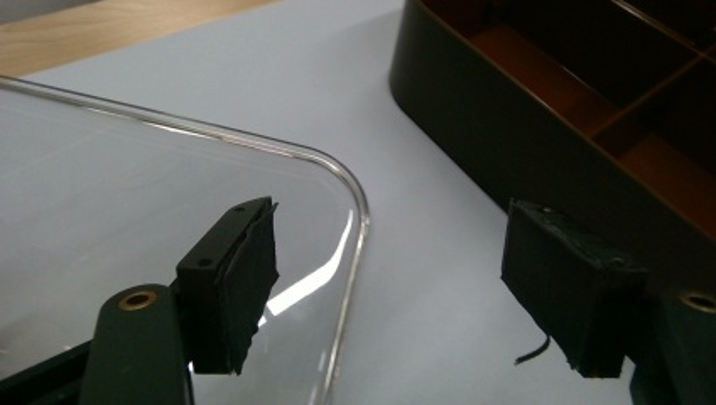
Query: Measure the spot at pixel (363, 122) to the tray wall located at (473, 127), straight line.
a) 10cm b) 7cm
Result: b) 7cm
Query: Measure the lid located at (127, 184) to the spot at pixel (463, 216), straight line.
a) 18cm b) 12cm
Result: a) 18cm
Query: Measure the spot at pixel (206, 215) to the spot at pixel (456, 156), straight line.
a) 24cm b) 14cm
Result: b) 14cm
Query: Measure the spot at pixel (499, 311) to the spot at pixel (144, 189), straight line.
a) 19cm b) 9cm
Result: a) 19cm
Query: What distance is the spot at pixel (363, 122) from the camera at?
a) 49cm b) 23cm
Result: b) 23cm
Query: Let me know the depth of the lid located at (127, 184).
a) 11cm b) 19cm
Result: b) 19cm
